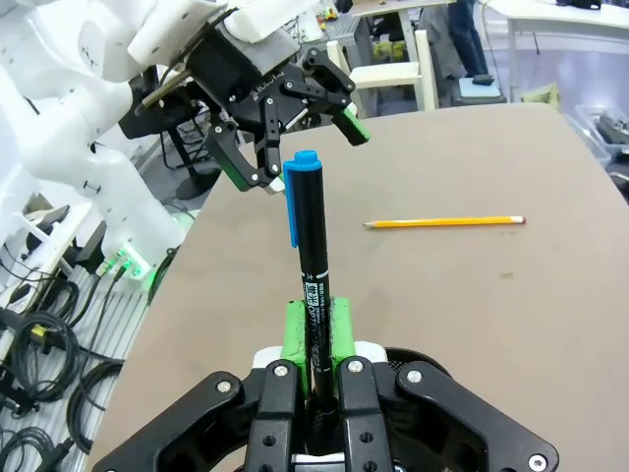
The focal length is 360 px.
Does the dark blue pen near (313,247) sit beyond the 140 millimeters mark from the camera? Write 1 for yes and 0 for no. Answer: 0
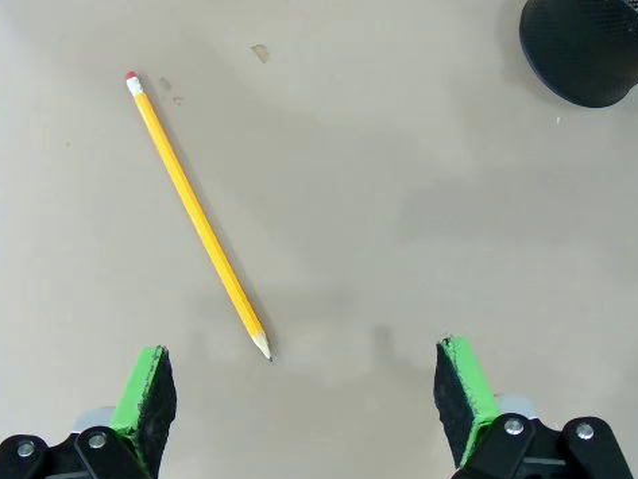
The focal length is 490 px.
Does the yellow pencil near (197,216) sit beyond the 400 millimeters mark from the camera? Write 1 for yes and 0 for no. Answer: 0
